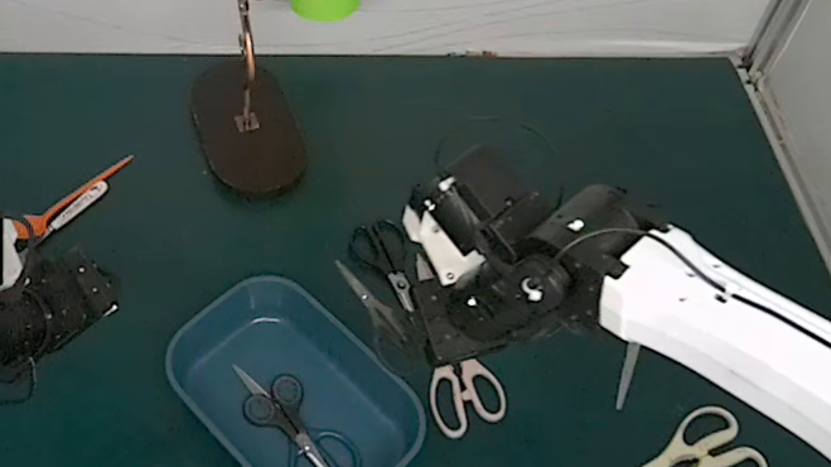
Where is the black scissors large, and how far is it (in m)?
(305, 448), 0.883 m
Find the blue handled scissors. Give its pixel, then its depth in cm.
(323, 466), 87.1 cm
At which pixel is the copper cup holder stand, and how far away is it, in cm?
(249, 123), 114.7 cm
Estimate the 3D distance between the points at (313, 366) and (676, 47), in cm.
69.4
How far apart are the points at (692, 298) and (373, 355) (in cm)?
41.6
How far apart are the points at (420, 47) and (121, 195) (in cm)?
45.8
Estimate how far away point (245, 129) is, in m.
1.146
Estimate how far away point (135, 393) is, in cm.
86.5
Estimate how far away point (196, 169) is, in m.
1.123
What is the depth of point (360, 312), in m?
0.819
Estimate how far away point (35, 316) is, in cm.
75.2
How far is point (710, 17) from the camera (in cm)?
122.8
